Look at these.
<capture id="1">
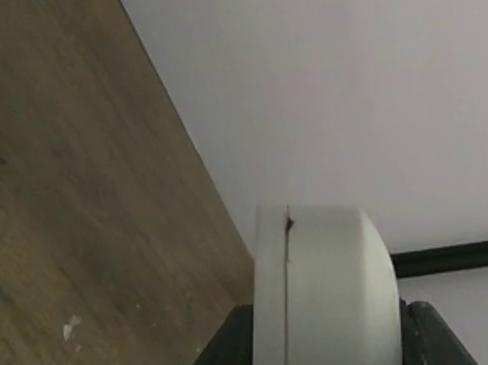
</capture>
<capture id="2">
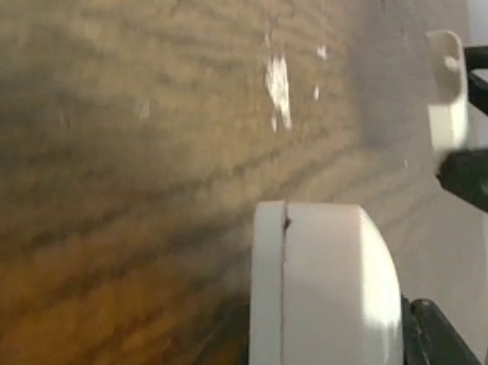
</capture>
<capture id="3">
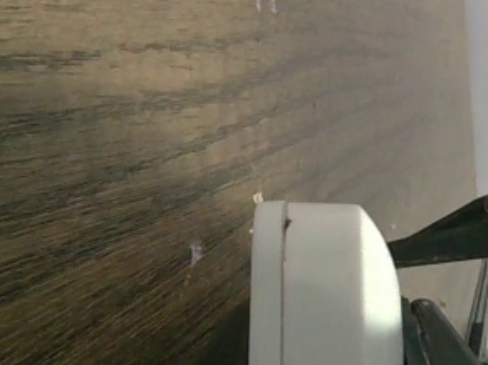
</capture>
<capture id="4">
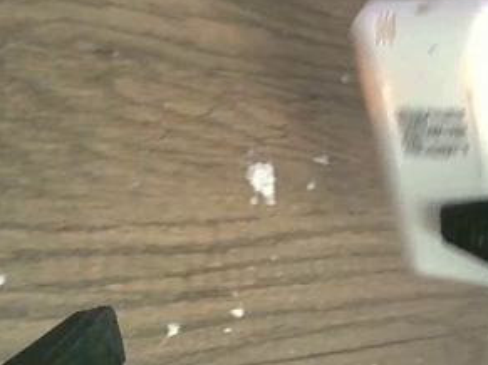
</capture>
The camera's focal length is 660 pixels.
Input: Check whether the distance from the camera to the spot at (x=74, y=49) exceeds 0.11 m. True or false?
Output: true
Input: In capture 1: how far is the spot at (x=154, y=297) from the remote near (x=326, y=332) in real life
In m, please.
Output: 0.511 m
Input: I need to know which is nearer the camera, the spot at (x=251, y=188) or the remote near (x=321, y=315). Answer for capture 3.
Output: the remote near (x=321, y=315)
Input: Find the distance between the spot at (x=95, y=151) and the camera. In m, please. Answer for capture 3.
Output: 0.103 m
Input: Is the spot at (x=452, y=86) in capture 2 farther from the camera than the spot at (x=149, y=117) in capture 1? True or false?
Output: false
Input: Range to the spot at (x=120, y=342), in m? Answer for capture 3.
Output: 0.109 m
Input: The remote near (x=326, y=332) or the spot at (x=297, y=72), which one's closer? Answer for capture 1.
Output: the remote near (x=326, y=332)
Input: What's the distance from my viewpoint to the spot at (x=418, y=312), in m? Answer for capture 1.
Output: 0.088 m
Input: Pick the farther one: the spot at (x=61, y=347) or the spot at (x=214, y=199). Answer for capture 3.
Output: the spot at (x=214, y=199)
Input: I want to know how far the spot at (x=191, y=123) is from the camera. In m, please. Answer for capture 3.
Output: 0.131 m
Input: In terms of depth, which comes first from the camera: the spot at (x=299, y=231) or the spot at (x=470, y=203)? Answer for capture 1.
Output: the spot at (x=299, y=231)
